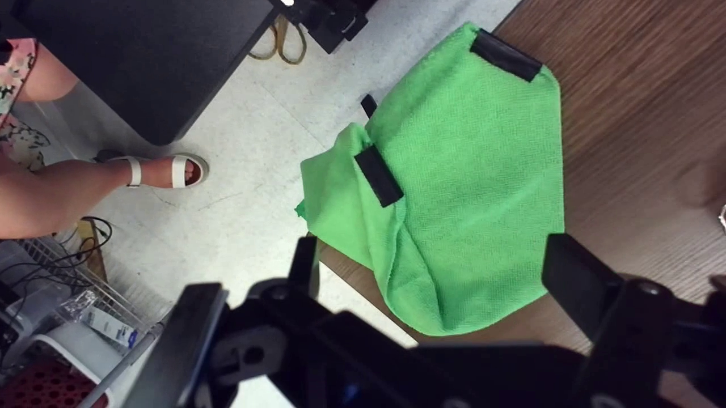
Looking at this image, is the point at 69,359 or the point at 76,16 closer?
the point at 76,16

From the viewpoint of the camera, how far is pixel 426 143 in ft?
1.005

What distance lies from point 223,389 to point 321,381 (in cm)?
2.8

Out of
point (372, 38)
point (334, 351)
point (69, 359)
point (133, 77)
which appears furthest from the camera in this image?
point (69, 359)

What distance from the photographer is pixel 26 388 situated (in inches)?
45.09

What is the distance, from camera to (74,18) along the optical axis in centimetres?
29.7

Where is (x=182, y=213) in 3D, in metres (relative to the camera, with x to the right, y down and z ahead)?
(-0.560, 0.030, 1.296)

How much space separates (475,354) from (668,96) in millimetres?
284

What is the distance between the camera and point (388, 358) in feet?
0.270

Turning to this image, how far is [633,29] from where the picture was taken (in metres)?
0.269

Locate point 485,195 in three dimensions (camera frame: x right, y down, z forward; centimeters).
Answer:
(9.3, -0.7, 31.4)

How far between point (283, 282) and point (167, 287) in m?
1.486

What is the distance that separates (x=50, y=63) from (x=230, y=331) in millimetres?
794

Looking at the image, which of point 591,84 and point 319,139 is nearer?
point 591,84

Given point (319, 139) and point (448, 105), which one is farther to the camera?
point (319, 139)

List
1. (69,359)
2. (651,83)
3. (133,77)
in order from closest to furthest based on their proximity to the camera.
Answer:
(651,83) < (133,77) < (69,359)

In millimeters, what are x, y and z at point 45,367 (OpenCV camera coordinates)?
(-916, 474, 1206)

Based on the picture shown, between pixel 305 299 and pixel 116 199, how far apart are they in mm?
1424

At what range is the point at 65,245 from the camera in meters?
1.302

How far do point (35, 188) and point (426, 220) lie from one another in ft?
2.550

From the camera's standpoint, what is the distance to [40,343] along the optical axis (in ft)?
4.006

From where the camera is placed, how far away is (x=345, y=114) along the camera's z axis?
41.94 inches

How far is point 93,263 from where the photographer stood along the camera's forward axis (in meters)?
1.361
